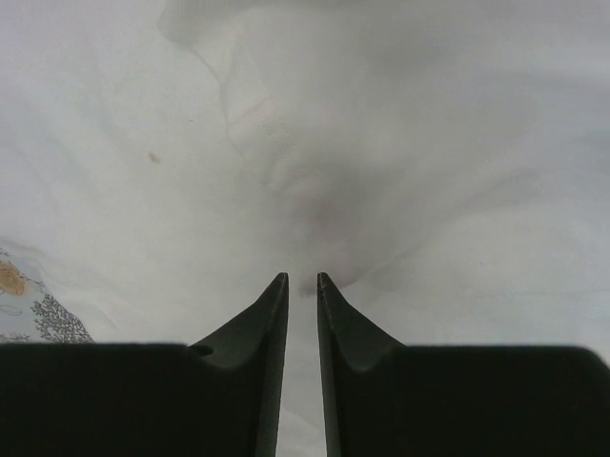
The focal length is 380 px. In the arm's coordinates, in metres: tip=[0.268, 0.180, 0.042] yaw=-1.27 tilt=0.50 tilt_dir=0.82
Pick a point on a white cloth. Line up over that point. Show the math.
White cloth: pixel (412, 149)
Going straight down, the gripper lands at: (317, 251)
Gap right in the picture ≈ 0.036 m
Gap up in the picture ≈ 0.049 m
Picture right, in the arm's axes = (cos(yaw), sin(yaw)) = (cos(-1.27), sin(-1.27)) = (0.296, -0.955)
Picture up, in the arm's axes = (-sin(yaw), cos(yaw)) = (0.955, 0.296)
Move = gap right × picture right + gap up × picture up = 0.036 × (0.296, -0.955) + 0.049 × (0.955, 0.296) = (0.057, -0.020) m
New position = tip + move = (0.268, 0.180) + (0.057, -0.020) = (0.325, 0.160) m
Distance to move = √(0.057² + (-0.020)²) = 0.060 m
Already lined up (within 0.02 m)? 0.060 ≥ 0.02, so no
